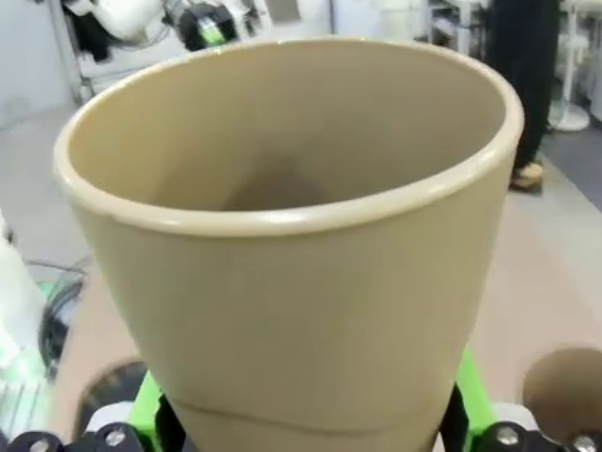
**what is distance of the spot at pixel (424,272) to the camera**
6.8cm

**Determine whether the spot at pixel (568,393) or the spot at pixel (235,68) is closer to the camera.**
The spot at pixel (235,68)

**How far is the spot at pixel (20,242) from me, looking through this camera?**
228.7cm

